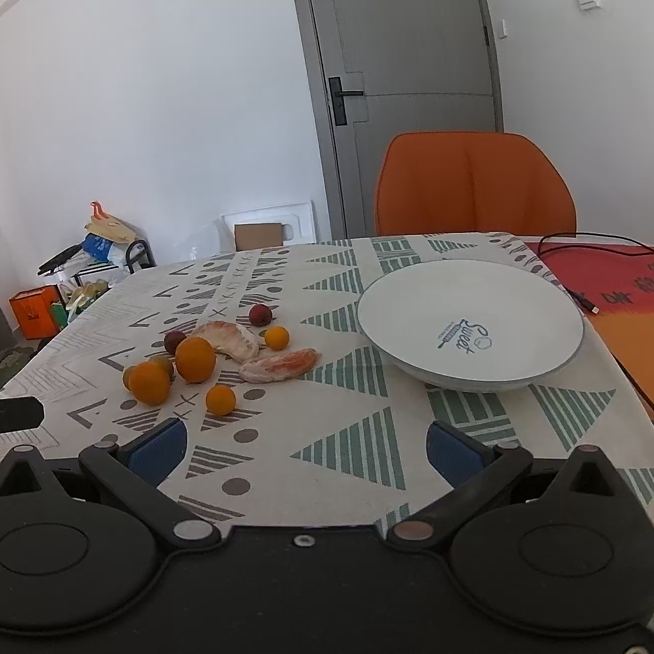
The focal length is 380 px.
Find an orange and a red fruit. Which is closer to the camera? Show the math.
Orange: at (194, 352), depth ≈ 32.2 cm
Red fruit: at (261, 316), depth ≈ 39.1 cm
Comparison: 32.2 < 39.1
Answer: orange
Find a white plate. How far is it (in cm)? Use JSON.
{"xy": [463, 325], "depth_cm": 33.5}
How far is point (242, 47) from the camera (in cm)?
132.4
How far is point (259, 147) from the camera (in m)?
1.587
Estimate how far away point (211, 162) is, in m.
1.645
